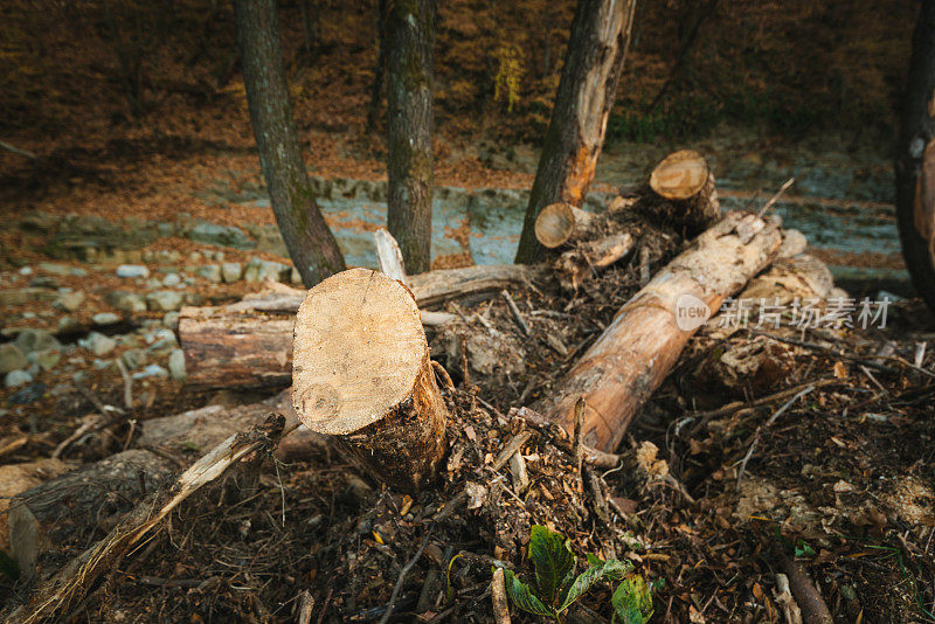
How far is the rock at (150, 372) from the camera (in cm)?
448.4
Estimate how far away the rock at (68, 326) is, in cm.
504.7
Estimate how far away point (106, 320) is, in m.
5.262
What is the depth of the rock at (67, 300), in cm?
543.0
